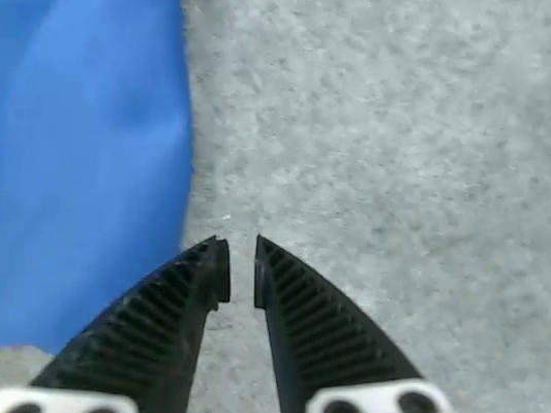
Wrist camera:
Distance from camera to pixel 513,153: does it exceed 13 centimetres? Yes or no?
Yes.
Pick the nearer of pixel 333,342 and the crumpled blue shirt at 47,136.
Pixel 333,342.
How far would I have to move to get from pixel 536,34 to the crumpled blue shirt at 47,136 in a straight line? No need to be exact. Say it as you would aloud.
Twenty centimetres.
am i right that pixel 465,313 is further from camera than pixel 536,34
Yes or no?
Yes.
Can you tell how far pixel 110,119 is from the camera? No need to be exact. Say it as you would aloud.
Seventeen centimetres.
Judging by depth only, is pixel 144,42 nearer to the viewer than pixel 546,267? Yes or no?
Yes.
